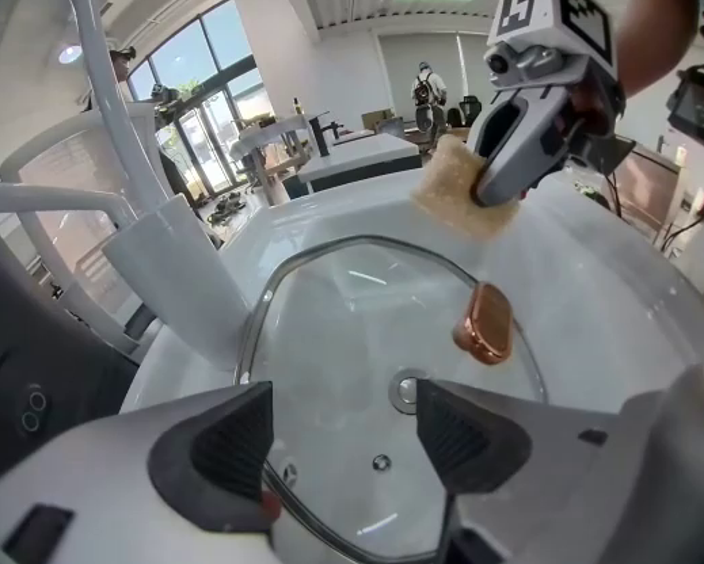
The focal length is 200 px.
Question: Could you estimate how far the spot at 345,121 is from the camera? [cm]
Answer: Roughly 343.0 centimetres.

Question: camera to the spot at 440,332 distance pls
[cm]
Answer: Roughly 27.9 centimetres.

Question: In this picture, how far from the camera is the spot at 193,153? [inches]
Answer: Roughly 145.5 inches.

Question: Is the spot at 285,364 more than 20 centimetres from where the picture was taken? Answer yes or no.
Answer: No.

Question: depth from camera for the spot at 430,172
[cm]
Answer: Roughly 12.6 centimetres.

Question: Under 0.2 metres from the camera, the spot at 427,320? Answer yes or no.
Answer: No.

